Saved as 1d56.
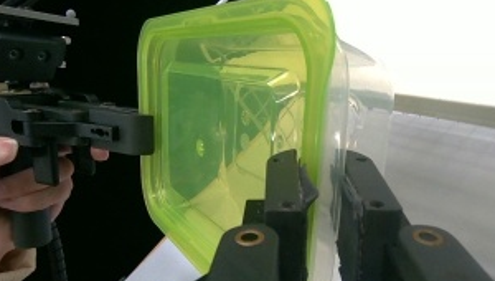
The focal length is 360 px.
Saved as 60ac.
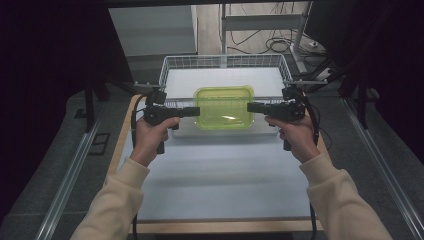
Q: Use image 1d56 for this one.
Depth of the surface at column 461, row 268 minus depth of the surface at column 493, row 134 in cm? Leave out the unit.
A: -29.6
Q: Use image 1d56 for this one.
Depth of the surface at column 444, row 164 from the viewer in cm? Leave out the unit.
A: 36.4
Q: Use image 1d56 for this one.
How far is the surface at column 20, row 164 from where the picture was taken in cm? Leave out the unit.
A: 24.1
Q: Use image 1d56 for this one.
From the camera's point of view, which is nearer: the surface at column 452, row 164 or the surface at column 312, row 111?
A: surface at column 312, row 111
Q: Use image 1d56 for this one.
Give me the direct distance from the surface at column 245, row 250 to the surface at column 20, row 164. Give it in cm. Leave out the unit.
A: 22.6
